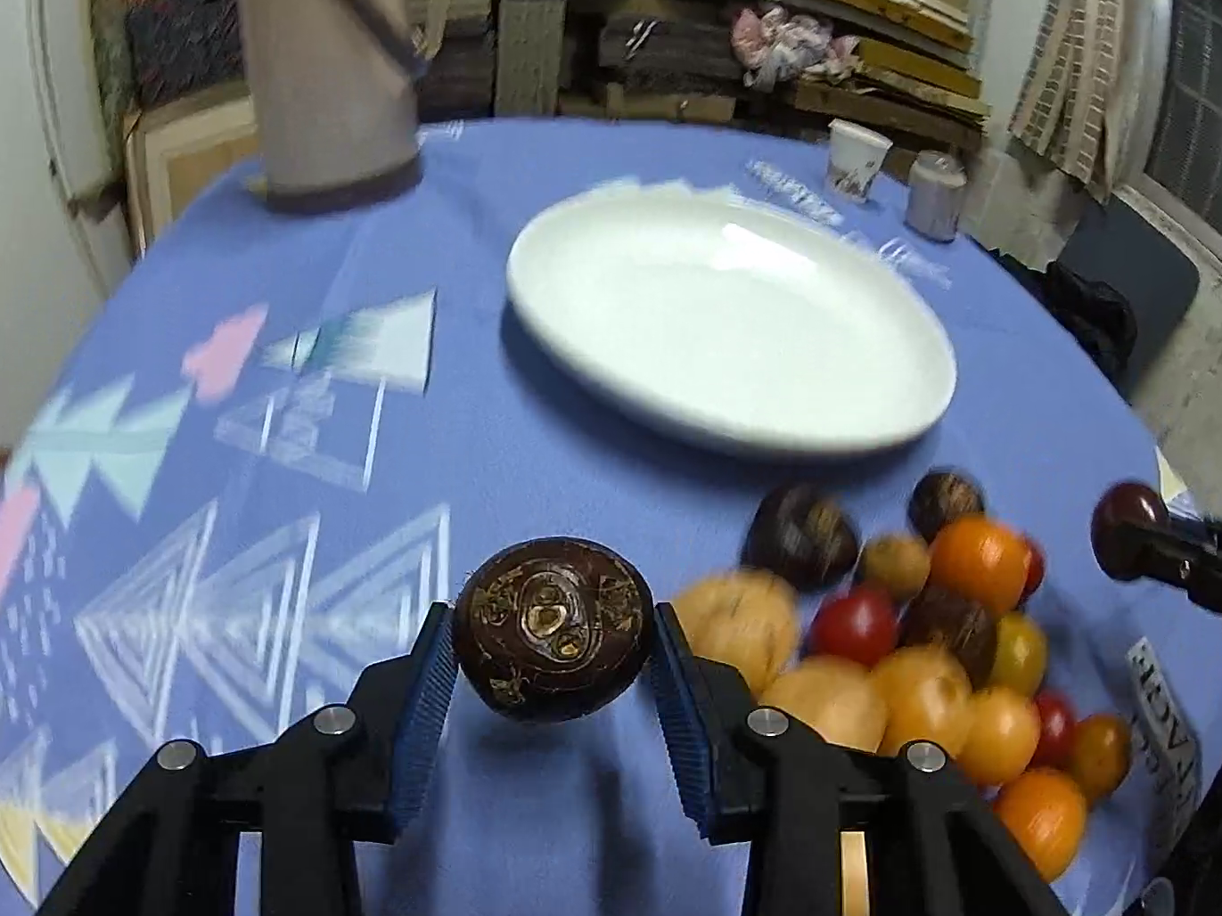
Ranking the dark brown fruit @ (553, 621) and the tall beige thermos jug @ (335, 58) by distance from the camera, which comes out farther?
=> tall beige thermos jug
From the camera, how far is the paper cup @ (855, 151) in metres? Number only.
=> 0.447
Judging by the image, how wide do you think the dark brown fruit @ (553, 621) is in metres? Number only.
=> 0.042
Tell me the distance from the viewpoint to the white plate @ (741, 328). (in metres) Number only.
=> 0.291
